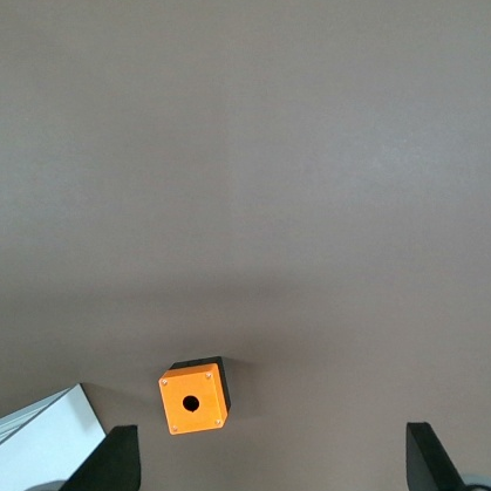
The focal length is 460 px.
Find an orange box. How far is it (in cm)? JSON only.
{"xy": [195, 384], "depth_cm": 58.7}
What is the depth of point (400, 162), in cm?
60.4
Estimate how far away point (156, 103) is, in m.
0.602
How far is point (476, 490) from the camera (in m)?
0.107
